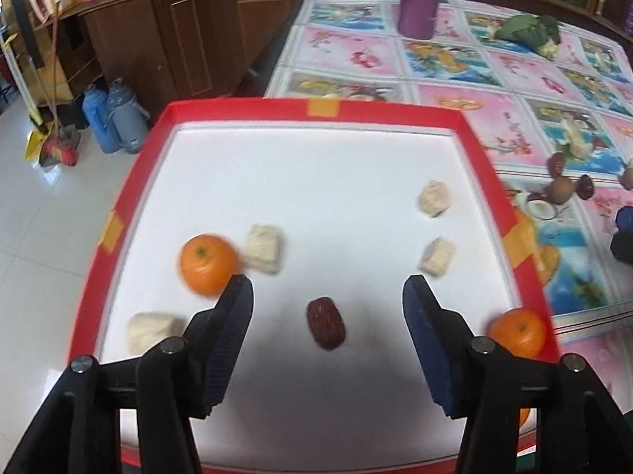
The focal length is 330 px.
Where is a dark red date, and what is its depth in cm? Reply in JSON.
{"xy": [326, 327], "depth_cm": 15.5}
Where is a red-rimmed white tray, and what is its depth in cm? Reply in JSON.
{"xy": [306, 418], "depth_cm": 13.5}
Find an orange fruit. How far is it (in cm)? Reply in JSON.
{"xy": [208, 262], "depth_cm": 15.7}
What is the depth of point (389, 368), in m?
0.154
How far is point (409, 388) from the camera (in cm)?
14.7
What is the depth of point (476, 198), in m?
0.236
